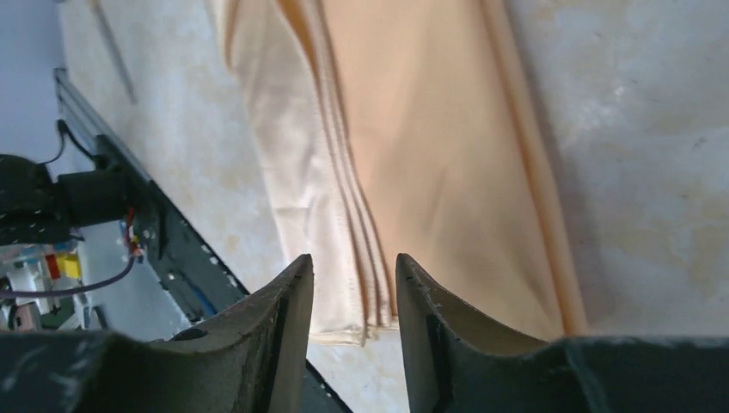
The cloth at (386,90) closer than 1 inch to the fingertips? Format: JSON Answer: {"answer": false}
